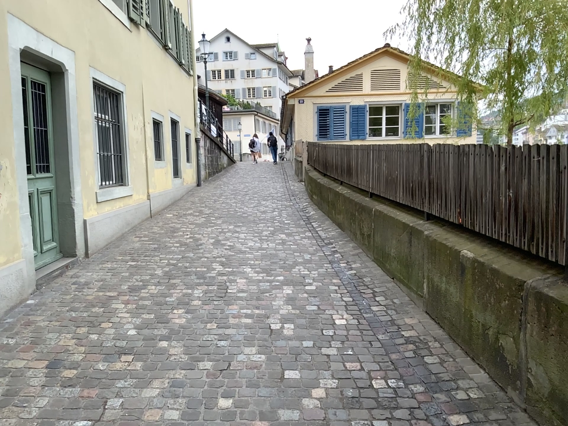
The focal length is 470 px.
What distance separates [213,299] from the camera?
4172 millimetres

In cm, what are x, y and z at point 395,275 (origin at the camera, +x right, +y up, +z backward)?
(112, -60, -458)

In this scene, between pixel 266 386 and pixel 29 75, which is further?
pixel 29 75

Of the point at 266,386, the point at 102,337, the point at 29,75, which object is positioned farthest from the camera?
the point at 29,75

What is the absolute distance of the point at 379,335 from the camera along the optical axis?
3.44 m

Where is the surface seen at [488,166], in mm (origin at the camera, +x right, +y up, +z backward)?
(1290, 289, -2918)

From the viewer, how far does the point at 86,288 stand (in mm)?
4359

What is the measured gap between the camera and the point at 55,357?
3002 mm

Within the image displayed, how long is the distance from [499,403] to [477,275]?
29.4 inches

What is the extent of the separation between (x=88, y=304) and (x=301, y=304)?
5.89 feet

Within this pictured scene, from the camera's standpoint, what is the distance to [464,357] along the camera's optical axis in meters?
3.05

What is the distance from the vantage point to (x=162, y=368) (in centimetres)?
291

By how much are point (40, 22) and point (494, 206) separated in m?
4.63

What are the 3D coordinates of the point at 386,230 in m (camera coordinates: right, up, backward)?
(1.11, -0.18, -4.90)

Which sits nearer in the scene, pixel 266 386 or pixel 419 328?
pixel 266 386

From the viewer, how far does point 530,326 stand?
2.37 m

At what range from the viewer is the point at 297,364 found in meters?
3.01

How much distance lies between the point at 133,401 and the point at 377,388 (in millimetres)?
1363

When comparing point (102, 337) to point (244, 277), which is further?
point (244, 277)

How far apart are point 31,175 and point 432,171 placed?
3.64 metres

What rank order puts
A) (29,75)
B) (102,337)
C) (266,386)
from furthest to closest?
(29,75)
(102,337)
(266,386)

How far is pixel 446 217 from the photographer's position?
3.63 meters

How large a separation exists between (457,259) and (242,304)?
182cm
